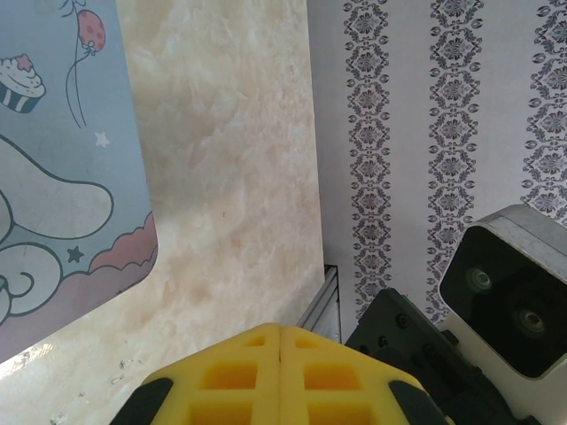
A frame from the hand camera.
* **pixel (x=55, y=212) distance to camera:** 11.0 centimeters
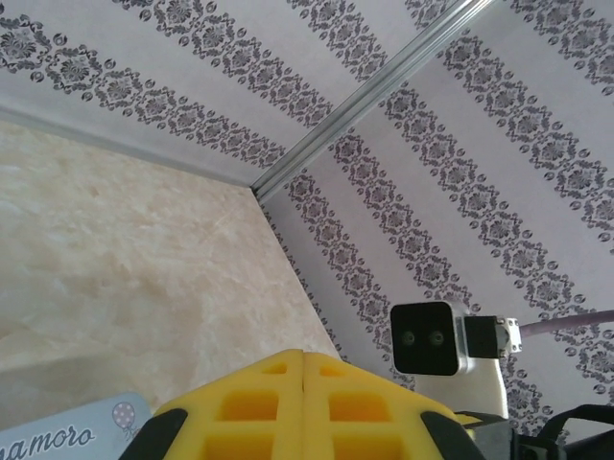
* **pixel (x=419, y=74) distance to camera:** 72.0 centimeters
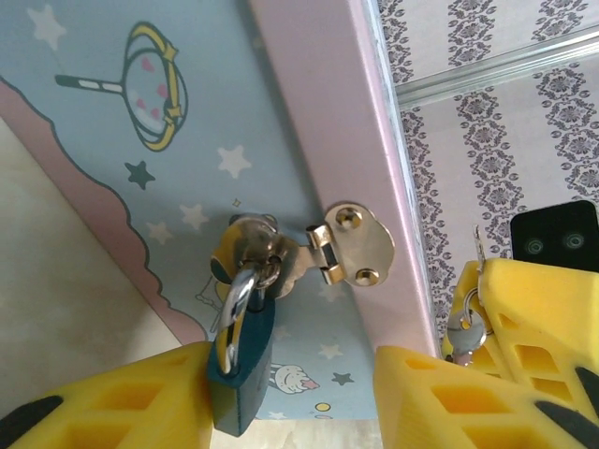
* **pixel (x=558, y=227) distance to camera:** 19.0 centimeters
